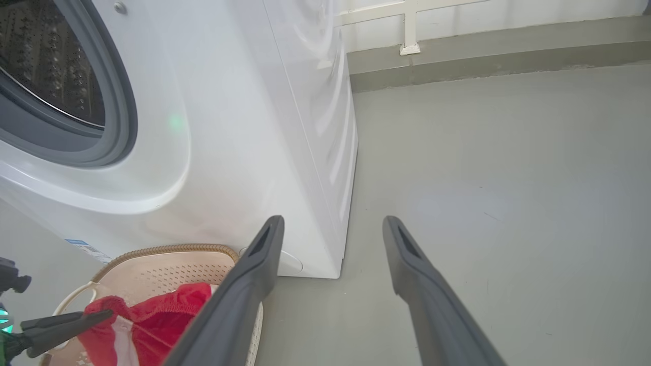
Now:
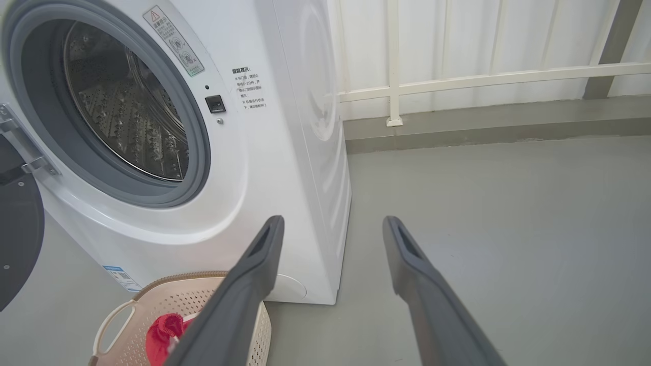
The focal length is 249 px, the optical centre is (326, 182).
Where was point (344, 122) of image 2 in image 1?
[347, 53]
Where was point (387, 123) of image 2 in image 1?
[401, 50]
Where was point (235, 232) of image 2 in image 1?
[195, 197]
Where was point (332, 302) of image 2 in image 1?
[336, 275]
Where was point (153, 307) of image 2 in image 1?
[122, 287]
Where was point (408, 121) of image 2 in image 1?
[426, 48]
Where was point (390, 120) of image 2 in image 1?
[405, 46]
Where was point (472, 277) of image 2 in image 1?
[513, 239]
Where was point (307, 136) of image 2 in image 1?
[284, 38]
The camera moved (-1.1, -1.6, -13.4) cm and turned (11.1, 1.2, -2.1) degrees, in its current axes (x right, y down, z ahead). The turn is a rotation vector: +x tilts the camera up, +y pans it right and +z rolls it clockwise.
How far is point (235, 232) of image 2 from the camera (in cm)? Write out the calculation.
Same point in image 1: (195, 197)
Lens distortion: small
Without the rotation = (195, 197) rotated by (-11.1, -1.2, 2.1) degrees = (183, 242)
Shift in x = 183 - 235 = -52 px
Pixels from centre = 183 - 326 = -143 px
Depth = (focal length * move right - pixels from centre * move ahead) / shift = (249 * (-1.1) - (-143) * (-13.4)) / (-52) = (-273.9 - 1916.2) / (-52) = -2190.1 / (-52) = 42.1 cm
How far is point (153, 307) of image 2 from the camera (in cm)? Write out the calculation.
Same point in image 1: (122, 287)
Lens distortion: too large to triangulate
Depth by eye ~ 48.8 cm
